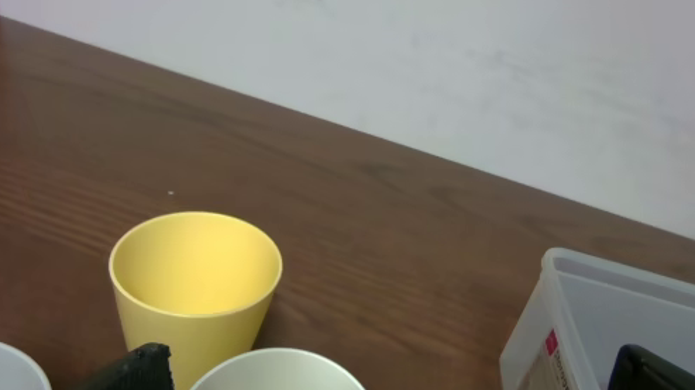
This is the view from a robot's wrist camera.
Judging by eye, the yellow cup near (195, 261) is 26.2 cm from the camera.
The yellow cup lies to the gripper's left.
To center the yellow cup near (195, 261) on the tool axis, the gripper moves 11.3 cm to the left and 6.9 cm down.
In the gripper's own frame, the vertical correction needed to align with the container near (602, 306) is 12.7 cm down.
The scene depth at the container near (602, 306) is 31.8 cm.
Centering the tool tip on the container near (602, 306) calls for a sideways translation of 14.5 cm to the right.
